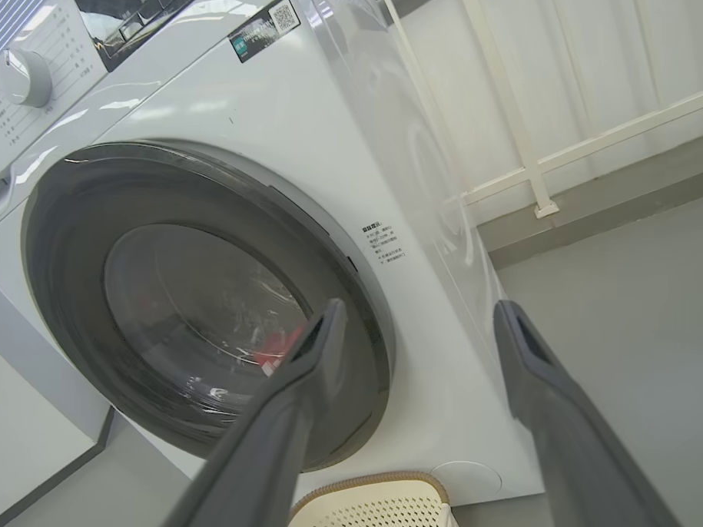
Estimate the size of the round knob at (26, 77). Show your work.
True span: about 5.3 cm
Opposite edges: (23, 104), (30, 52)
Span in pixels = sqrt((30 - 23)^2 + (104 - 52)^2) = 52 px
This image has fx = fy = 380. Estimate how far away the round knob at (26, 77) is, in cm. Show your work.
Distance from the camera = focal length * true span / span in pixels = 380 * 5.3 / 52 = 38.7 cm
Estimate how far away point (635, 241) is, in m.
1.048
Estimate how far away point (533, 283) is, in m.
1.118
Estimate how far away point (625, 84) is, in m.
1.162
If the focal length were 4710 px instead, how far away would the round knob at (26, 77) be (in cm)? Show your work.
Distance from the camera = focal length * true span / span in pixels = 4710 * 5.3 / 52 = 480.1 cm
